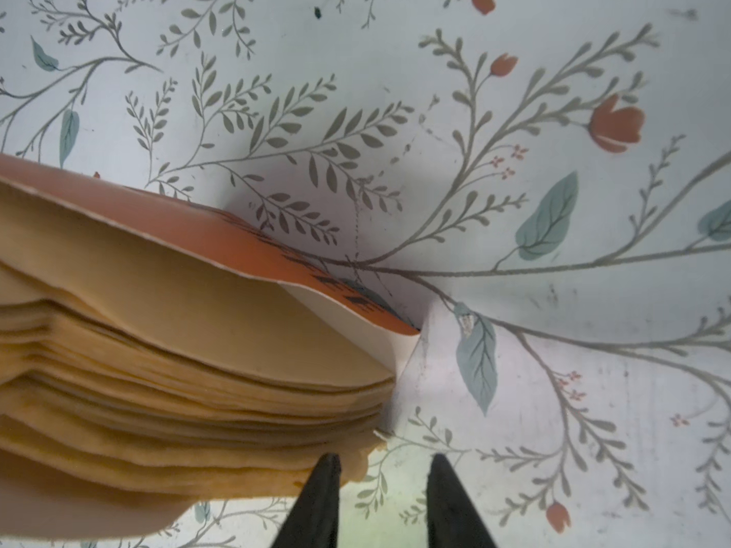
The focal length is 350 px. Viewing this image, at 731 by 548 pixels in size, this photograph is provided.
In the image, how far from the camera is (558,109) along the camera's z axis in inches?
4.58

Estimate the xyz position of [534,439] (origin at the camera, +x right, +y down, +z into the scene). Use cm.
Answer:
(6.3, 5.8, 12.6)

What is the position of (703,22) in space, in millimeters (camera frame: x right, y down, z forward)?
(104, -72, 101)

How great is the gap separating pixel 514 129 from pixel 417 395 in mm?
102

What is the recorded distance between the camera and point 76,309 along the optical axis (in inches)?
2.95

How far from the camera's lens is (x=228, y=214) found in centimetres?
16.1

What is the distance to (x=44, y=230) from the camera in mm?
73

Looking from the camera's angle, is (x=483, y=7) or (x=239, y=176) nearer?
(x=483, y=7)

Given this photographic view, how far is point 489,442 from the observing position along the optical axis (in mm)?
132

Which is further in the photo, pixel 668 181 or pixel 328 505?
pixel 668 181

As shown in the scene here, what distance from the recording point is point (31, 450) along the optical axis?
0.254ft

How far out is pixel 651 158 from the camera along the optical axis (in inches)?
4.23

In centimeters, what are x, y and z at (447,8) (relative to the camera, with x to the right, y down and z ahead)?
(3.1, -9.2, 12.7)

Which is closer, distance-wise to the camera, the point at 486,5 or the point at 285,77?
the point at 486,5

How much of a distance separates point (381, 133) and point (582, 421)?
12.6 centimetres

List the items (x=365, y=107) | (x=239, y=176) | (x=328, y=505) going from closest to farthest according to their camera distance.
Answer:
(x=328, y=505) → (x=365, y=107) → (x=239, y=176)

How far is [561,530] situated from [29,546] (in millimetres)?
334

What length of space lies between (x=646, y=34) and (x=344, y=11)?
108 millimetres

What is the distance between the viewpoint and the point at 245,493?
0.104m

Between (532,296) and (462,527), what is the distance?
8.0cm

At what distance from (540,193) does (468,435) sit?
90mm

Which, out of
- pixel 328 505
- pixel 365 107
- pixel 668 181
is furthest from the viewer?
pixel 365 107

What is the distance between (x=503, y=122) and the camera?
4.84 inches
